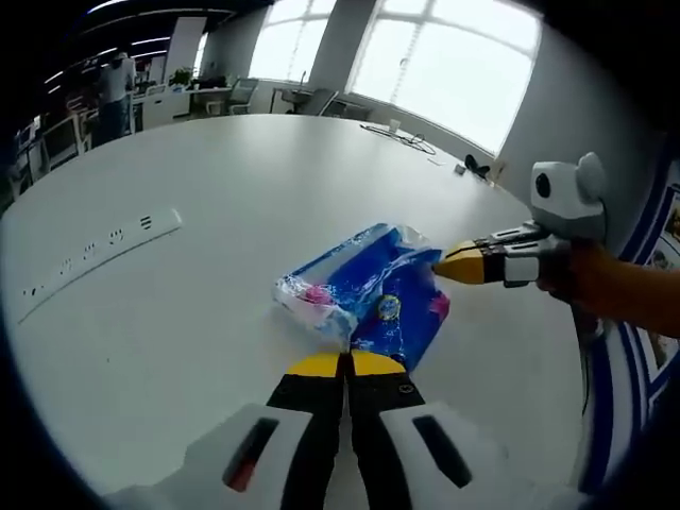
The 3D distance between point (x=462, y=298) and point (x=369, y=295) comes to 15.8 centimetres.
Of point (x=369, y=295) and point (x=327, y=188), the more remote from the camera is point (x=327, y=188).
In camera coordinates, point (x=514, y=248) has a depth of 15.1 centimetres.
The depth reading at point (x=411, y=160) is 68.2 centimetres.
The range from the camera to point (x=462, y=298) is 23.1 centimetres.
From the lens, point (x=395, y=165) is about 56.7 centimetres away.
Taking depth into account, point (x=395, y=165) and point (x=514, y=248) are 47.7 centimetres apart.
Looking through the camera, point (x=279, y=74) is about 251.8 centimetres away.
